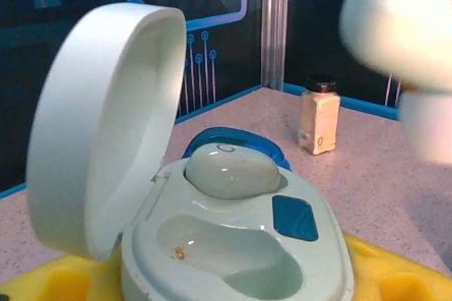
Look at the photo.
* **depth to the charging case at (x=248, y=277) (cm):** 6.5
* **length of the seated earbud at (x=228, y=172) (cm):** 2.0
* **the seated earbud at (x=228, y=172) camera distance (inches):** 3.2
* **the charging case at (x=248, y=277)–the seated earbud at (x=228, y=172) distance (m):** 0.023
